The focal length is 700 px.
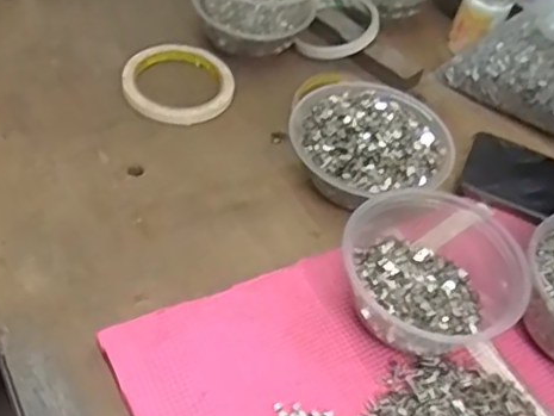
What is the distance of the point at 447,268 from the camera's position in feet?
1.62

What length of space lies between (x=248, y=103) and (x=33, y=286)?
9.91 inches

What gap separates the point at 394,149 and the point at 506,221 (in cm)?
11.0

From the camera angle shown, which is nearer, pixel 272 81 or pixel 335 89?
pixel 335 89

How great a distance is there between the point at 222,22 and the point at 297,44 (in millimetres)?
74

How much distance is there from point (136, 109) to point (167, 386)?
0.27 metres

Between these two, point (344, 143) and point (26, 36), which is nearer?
point (344, 143)

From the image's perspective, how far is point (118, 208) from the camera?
52.2cm

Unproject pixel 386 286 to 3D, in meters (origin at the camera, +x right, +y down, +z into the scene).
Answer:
(0.071, 0.052, 0.466)

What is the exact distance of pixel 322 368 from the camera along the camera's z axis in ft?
1.48

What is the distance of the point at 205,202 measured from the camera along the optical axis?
1.783ft

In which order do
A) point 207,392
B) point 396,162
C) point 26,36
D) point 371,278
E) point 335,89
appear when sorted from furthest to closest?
point 26,36
point 335,89
point 396,162
point 371,278
point 207,392

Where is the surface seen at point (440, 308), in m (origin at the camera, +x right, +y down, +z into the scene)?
(0.106, 0.066, 0.469)

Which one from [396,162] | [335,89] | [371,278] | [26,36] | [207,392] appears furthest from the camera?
[26,36]

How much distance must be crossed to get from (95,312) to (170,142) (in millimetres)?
180

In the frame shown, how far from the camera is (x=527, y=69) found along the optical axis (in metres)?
0.62

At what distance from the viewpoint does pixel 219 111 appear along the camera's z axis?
0.60m

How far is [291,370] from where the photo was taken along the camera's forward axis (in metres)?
0.44

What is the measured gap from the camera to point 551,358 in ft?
1.57

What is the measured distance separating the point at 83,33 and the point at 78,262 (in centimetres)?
26.5

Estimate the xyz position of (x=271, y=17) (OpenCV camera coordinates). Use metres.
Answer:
(-0.006, -0.171, 0.636)

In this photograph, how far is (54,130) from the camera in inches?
22.10

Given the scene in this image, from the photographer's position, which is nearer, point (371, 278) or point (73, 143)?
point (371, 278)
